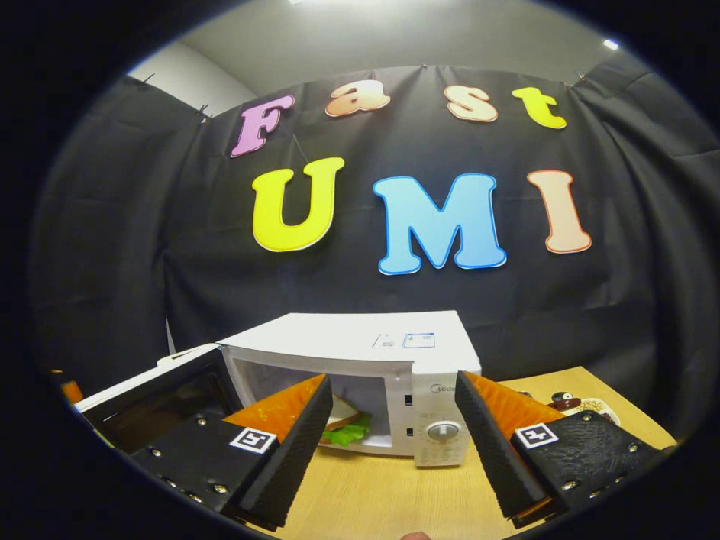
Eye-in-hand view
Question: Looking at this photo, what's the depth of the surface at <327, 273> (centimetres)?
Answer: Approximately 67.6 cm.

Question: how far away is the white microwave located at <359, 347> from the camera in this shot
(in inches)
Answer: Approximately 12.7 in.

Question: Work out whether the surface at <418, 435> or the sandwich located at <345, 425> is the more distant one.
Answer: The sandwich located at <345, 425>.

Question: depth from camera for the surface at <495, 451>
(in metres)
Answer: Approximately 0.059 m.

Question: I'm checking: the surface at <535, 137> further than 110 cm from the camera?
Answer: No.

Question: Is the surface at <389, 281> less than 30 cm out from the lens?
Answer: No.

